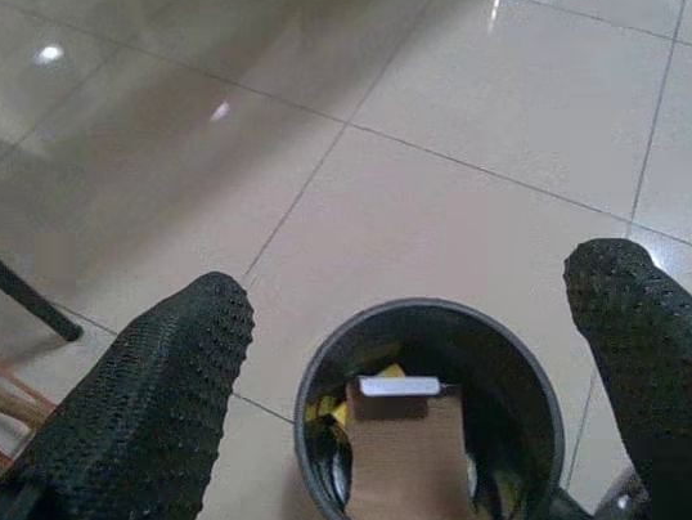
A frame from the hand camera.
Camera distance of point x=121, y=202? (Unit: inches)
roughly 36.1 inches
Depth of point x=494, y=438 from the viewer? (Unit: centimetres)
roughly 60.4 centimetres
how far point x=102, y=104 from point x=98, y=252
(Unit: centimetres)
roughly 33.8 centimetres
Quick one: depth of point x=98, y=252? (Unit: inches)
roughly 34.3 inches
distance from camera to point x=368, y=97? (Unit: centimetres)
roughly 104.1 centimetres
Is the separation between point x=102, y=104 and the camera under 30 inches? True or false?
false
